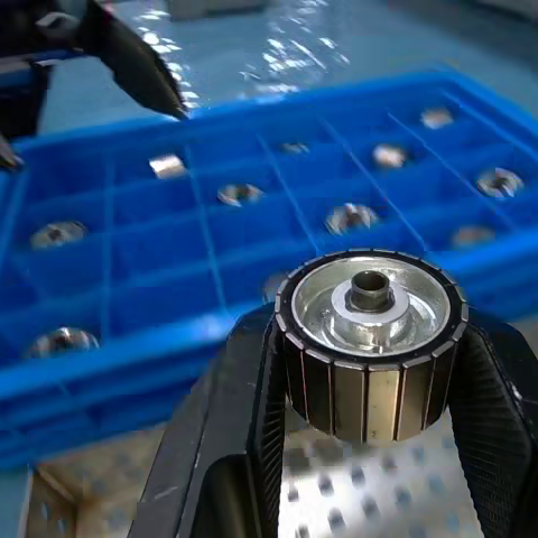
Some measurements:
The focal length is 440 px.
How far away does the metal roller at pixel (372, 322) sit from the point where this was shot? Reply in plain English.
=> Along the camera's viewing axis, the metal roller at pixel (372, 322) is 3.0 inches out.
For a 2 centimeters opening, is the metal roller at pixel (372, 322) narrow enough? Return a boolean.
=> False
